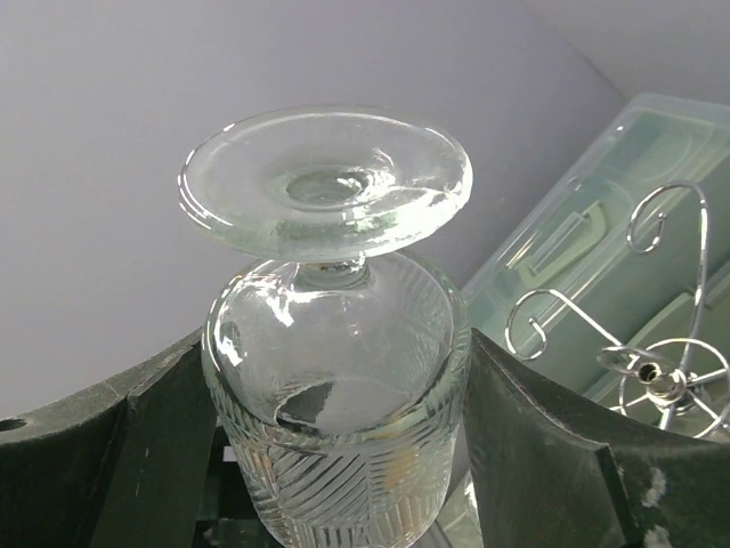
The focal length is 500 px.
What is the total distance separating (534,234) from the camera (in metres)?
0.613

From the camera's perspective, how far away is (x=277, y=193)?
0.090 metres

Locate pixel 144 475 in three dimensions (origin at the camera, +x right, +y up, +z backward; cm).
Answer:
(-3.8, -3.5, -8.4)

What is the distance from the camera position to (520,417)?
0.274 feet

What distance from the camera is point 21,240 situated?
635mm

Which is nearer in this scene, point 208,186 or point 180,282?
point 208,186

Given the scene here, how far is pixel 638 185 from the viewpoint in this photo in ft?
1.691

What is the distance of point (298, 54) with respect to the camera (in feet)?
2.152

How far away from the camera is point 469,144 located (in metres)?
0.728

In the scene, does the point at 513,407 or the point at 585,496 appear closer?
the point at 585,496

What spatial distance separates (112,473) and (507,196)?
2.442 ft

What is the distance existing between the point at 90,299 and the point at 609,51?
0.802 meters

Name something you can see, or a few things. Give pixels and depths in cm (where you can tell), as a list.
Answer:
- rack (667,383): 24.0 cm
- wine glass (337,377)

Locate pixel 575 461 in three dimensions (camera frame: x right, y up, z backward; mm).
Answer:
(26, -23, -61)

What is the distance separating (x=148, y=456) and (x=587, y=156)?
63.1 cm

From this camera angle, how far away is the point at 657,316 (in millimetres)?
497

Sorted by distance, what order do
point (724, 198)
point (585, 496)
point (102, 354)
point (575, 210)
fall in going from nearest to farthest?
point (585, 496) < point (724, 198) < point (575, 210) < point (102, 354)

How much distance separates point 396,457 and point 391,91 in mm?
653
